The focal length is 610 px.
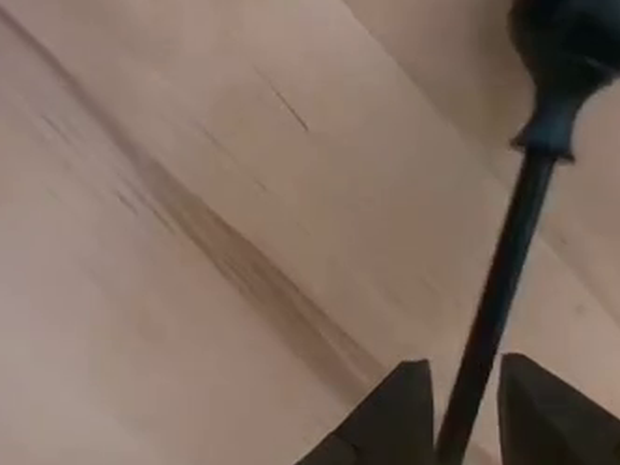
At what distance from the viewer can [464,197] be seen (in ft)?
0.384

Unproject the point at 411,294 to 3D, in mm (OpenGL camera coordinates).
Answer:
(21, -13, -123)

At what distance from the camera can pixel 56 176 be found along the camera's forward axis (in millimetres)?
124

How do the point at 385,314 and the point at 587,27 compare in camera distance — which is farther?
the point at 385,314

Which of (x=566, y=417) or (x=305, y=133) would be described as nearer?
(x=566, y=417)

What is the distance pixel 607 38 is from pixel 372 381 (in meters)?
0.080

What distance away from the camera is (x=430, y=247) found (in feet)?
0.395

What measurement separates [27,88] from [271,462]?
0.287ft

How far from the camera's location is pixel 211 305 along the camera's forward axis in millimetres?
126

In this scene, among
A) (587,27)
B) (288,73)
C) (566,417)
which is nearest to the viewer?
(566,417)

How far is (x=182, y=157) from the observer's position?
0.121m

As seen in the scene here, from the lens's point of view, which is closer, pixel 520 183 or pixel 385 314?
pixel 520 183

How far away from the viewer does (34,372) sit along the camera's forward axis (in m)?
0.132

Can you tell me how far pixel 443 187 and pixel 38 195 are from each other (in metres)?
0.077

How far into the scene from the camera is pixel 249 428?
131 mm

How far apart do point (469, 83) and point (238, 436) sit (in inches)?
3.45

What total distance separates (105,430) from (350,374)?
5.3 cm

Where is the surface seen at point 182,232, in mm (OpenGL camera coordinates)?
(-24, 0, -123)

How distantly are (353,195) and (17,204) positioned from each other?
0.208 ft

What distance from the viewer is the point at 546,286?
120 mm

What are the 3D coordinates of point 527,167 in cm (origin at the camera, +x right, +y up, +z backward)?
(3.8, 1.2, -10.3)

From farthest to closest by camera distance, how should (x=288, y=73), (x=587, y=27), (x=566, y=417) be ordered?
(x=288, y=73)
(x=587, y=27)
(x=566, y=417)

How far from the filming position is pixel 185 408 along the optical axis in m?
0.131
